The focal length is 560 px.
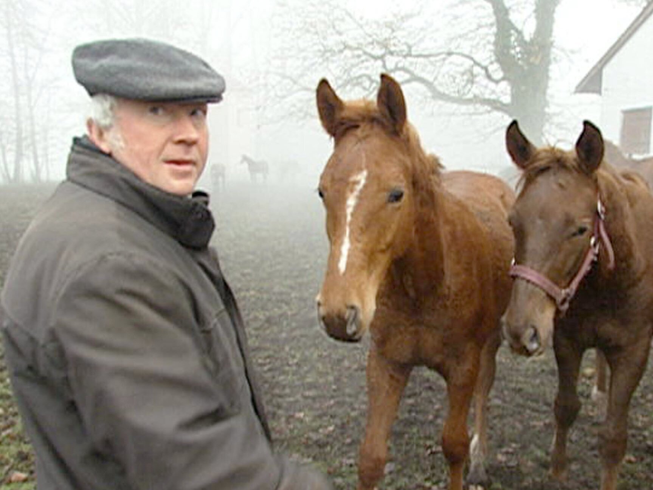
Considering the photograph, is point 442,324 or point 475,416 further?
point 475,416

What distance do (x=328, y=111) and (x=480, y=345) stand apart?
60.3 inches

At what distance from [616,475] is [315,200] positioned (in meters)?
24.2

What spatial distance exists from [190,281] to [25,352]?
0.37m

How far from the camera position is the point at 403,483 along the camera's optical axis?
3534 mm

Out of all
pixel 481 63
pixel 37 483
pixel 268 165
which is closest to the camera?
pixel 37 483

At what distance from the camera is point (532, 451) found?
12.7ft

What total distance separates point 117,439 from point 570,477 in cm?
336

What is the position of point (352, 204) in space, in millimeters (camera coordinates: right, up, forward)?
(111, 167, 2317)

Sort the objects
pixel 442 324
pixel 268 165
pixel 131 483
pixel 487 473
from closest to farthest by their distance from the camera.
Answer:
pixel 131 483
pixel 442 324
pixel 487 473
pixel 268 165

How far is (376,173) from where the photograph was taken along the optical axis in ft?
7.82

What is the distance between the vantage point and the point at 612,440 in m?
3.10

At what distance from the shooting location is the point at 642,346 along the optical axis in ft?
10.2

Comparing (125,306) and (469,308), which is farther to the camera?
(469,308)

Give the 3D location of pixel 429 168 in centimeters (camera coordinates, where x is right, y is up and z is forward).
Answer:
(51, 38, 279)

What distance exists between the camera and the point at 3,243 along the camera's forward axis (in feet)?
36.0

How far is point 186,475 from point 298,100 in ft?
63.9

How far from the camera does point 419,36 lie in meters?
18.1

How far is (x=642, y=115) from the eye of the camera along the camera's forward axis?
17223mm

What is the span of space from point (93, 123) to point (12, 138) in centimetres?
3933

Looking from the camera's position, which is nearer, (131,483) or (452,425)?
(131,483)

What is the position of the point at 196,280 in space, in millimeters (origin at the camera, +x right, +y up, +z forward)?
(-317, -87, 1418)

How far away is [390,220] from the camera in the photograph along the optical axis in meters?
2.40
